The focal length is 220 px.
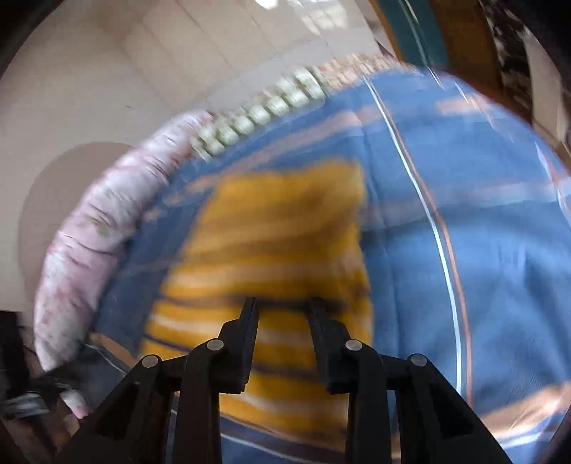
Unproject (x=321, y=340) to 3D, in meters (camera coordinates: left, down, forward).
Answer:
(-0.016, 0.039, 0.083)

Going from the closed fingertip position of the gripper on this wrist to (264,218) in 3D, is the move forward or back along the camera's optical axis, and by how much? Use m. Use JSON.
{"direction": "forward", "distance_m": 0.071}

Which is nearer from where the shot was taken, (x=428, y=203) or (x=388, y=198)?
(x=428, y=203)

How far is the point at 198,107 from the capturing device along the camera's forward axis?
1754 millimetres

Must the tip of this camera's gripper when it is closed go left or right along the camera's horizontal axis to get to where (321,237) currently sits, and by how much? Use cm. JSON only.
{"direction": "right", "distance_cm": 2.6}

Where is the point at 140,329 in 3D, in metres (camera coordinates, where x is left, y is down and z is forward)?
(0.235, 0.139, 0.288)

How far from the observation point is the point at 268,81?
1547 millimetres

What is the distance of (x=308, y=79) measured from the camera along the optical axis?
1.351 ft

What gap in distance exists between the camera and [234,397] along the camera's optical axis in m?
0.11

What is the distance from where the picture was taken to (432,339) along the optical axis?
10.8 cm

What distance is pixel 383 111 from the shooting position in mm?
286

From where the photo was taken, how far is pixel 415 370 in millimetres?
60

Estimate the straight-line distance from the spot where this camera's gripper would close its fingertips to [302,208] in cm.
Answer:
8.8

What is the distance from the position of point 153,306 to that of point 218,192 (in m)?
0.22

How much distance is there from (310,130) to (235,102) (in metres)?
1.84

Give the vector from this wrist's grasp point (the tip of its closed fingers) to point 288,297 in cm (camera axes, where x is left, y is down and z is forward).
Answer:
(-0.3, -0.5, 0.2)

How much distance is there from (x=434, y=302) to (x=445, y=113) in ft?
0.92

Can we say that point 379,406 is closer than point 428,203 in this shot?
Yes

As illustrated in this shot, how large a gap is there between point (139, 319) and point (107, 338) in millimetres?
167

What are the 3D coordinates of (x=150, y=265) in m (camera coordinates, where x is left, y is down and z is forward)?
(0.282, 0.042, 0.406)

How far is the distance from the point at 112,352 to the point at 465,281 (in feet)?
1.75

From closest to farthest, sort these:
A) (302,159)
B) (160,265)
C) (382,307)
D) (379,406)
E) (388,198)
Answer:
(379,406)
(382,307)
(388,198)
(302,159)
(160,265)

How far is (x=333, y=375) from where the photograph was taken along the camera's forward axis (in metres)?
0.07

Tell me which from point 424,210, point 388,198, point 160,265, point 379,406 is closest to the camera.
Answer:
point 379,406

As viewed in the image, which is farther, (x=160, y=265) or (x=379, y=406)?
(x=160, y=265)

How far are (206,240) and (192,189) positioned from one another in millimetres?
364

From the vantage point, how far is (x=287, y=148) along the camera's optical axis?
376 millimetres
